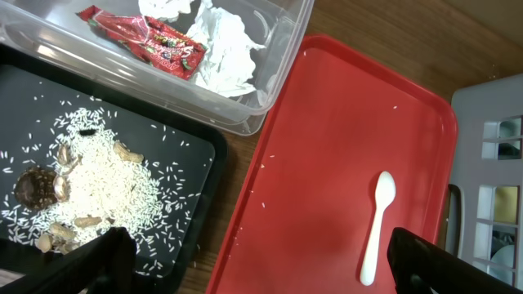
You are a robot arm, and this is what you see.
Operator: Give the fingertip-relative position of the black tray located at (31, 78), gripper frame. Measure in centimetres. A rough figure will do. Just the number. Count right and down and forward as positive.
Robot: [-25, -2, +21]
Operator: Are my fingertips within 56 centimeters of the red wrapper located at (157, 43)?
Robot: Yes
